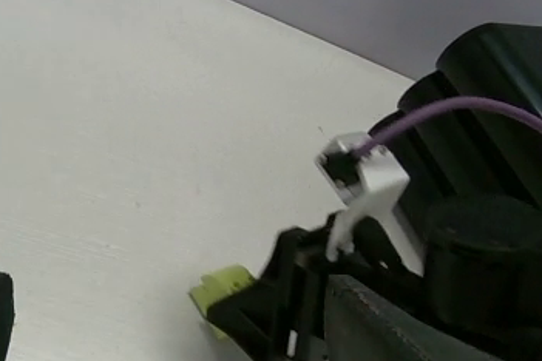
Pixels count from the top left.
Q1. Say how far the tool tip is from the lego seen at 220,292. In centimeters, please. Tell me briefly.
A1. The lego seen at 220,292 lies roughly 31.8 cm from the fingertips.

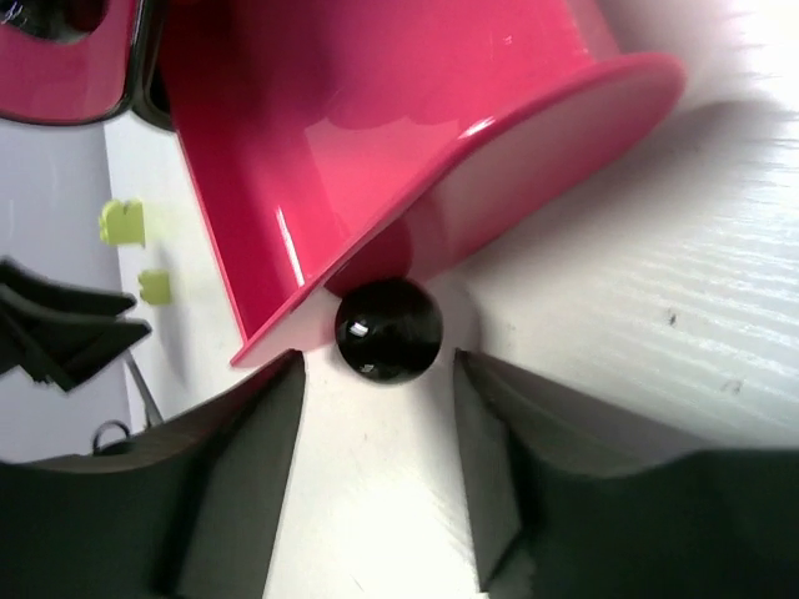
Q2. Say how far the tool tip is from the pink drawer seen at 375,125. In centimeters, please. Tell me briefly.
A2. The pink drawer seen at 375,125 lies roughly 7.7 cm from the fingertips.

